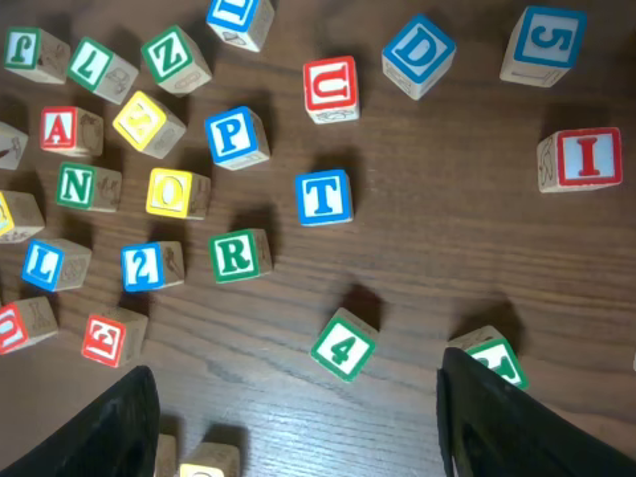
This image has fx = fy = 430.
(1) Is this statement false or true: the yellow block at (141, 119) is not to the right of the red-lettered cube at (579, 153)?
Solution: true
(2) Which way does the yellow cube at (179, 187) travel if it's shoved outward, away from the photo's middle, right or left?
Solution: left
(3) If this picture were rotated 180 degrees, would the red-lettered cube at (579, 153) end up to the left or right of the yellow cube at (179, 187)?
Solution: left
